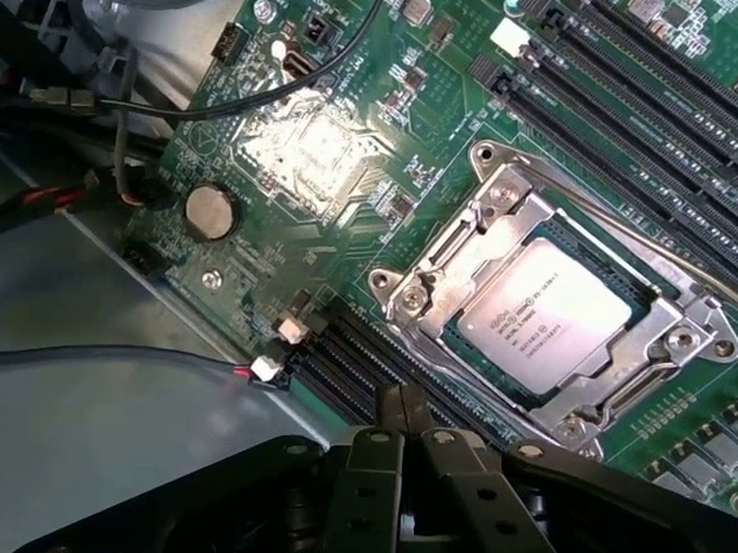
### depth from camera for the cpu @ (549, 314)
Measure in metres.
0.161 m

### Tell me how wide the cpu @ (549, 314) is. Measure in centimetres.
4.3 cm

